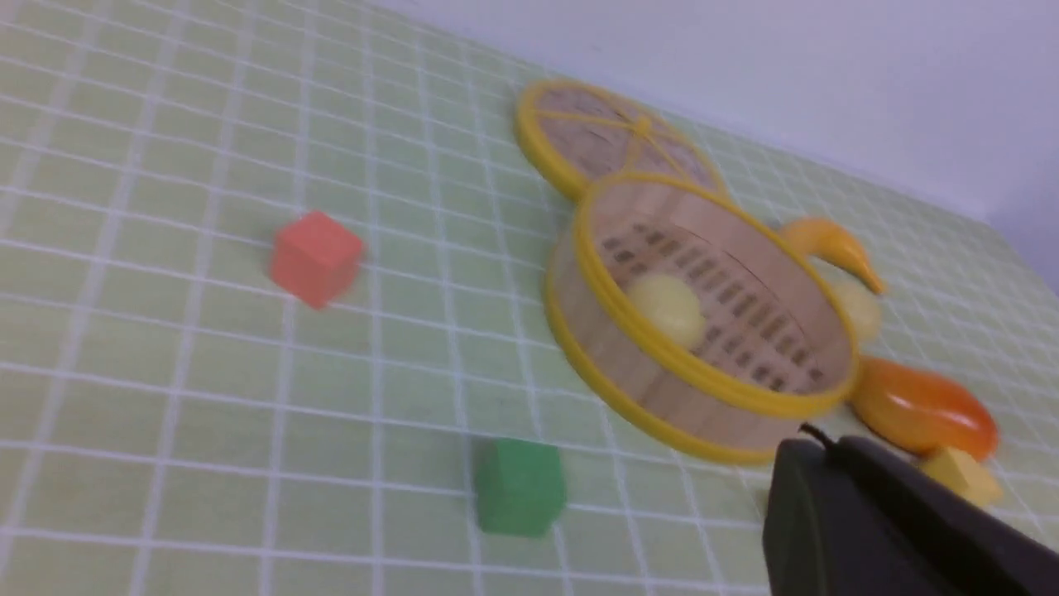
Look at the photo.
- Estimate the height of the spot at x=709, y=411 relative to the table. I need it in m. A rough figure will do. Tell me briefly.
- It's 0.04 metres up.
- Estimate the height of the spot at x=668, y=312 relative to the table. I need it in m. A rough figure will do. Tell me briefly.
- It's 0.06 metres up.
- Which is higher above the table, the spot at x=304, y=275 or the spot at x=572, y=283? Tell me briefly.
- It's the spot at x=572, y=283.
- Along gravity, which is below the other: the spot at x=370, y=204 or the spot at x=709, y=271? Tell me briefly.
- The spot at x=370, y=204 is lower.
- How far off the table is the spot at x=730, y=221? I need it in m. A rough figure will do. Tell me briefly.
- Its height is 0.05 metres.
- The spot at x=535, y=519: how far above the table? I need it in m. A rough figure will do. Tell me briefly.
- It's 0.02 metres up.
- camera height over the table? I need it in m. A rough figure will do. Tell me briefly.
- It's 0.32 metres up.
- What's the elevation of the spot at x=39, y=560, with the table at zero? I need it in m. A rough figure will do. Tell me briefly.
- It's 0.00 metres up.
